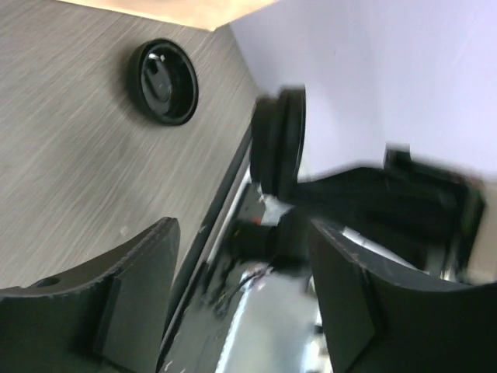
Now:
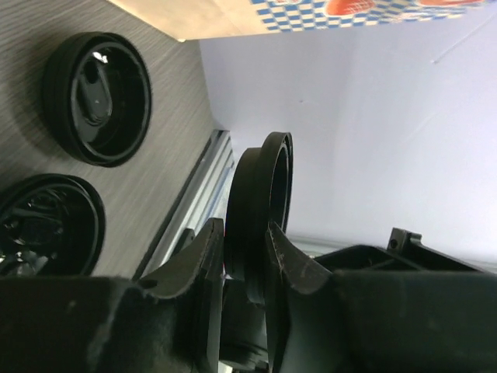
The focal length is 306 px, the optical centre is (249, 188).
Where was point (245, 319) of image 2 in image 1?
[294, 238]
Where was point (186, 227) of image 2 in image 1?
[249, 180]
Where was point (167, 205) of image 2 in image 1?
[226, 162]
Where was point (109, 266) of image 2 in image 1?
[185, 205]
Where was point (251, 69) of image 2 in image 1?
[282, 36]
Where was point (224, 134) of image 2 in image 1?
hidden
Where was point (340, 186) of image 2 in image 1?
[396, 126]
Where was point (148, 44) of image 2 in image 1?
[186, 40]
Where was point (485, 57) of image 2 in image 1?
out of view
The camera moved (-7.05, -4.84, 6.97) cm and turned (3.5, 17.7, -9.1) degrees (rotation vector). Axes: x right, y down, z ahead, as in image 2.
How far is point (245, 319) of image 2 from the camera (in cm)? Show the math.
In image 1: (294, 238)
Lens distortion: small
Corrected for the turn = (294, 238) rotated by (-3.5, -17.7, 9.1) degrees = (189, 257)
Disparity in y = 257 - 319 = -62 px
Pixels from centre = 257 - 188 = 69 px
Depth = (focal length * move down - pixels from centre * move ahead) / disparity = (306 * (-4.84) - 69 * 6.97) / (-62) = (-1481.04 - 480.93) / (-62) = -1961.97 / (-62) = 31.6 cm
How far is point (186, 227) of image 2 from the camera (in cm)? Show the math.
In image 1: (249, 180)
Lens distortion: small
Corrected for the turn = (249, 180) rotated by (-3.5, -17.7, 9.1) degrees = (152, 191)
Disparity in y = 191 - 227 = -36 px
Pixels from centre = 191 - 188 = 3 px
Depth = (focal length * move down - pixels from centre * move ahead) / disparity = (306 * (-4.84) - 3 * 6.97) / (-36) = (-1481.04 - 20.91) / (-36) = -1501.95 / (-36) = 41.7 cm
